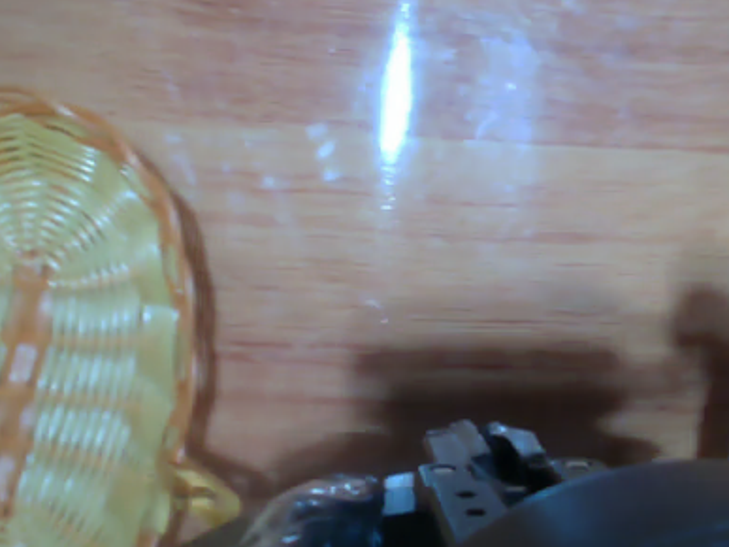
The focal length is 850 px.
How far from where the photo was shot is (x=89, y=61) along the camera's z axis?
0.320m

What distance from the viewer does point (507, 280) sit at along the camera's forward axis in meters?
0.316

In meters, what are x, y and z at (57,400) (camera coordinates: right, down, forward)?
(-0.116, 0.048, 0.319)

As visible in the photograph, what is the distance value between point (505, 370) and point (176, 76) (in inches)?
6.50

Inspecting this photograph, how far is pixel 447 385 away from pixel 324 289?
0.190ft

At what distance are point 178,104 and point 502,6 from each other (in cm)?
12.5

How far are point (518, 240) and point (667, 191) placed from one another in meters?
0.055

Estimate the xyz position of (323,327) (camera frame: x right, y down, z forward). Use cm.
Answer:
(-1.6, 2.0, 32.1)

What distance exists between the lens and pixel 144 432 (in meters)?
0.314

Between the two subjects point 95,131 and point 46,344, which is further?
point 46,344

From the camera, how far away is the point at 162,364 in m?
0.313

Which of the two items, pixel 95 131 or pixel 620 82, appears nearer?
pixel 95 131

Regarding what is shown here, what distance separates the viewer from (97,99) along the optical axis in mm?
320

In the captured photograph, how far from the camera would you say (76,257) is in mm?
315

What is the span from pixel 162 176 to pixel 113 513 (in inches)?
4.99

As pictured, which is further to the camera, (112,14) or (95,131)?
(112,14)

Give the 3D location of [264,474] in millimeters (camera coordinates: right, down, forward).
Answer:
(-38, 76, 325)

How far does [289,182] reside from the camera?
1.043 ft

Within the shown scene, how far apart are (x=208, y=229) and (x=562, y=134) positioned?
135mm

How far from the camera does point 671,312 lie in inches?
12.35

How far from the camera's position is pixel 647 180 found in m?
0.311
